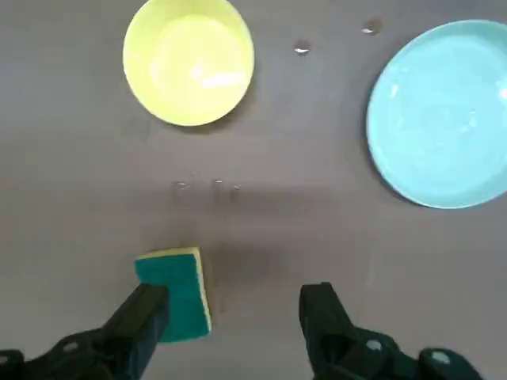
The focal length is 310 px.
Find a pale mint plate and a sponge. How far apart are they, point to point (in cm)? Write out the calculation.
Pale mint plate: at (437, 118), depth ≈ 32.0 cm
Sponge: at (175, 268), depth ≈ 33.2 cm
Gap in the image plane ≈ 32.2 cm
Depth gap = 33.2 - 32.0 = 1.2 cm
Distance = sqrt(gap in the image plane^2 + depth gap^2) = sqrt(32.2^2 + 1.2^2) = 32.2 cm
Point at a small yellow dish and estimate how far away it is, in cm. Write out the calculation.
Position in the image: (188, 49)
Opposite edges: (123, 63), (253, 63)
Apparent size = 253 - 123 = 130 px
Real size ≈ 12.0 cm
Depth = focal length * real size / apparent size = 310 * 12.0 / 130 = 28.6 cm
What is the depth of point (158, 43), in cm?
30.6
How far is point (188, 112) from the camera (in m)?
0.32
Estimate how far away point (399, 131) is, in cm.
32.2
